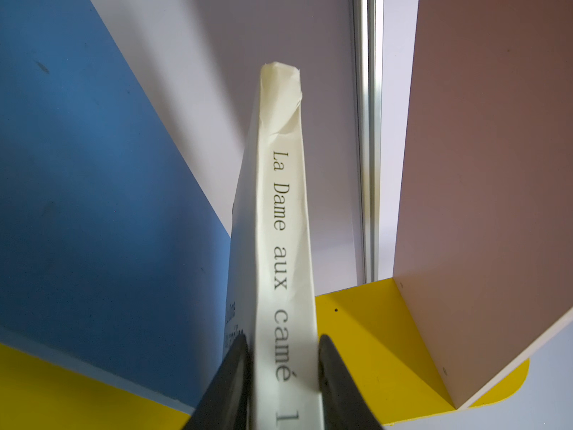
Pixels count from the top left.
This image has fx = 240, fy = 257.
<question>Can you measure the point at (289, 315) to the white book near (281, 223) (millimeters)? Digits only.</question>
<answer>33</answer>
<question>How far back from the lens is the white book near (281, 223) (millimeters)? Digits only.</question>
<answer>100</answer>
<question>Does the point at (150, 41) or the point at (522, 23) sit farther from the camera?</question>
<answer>point at (150, 41)</answer>
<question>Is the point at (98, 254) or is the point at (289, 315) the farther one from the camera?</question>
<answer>point at (98, 254)</answer>
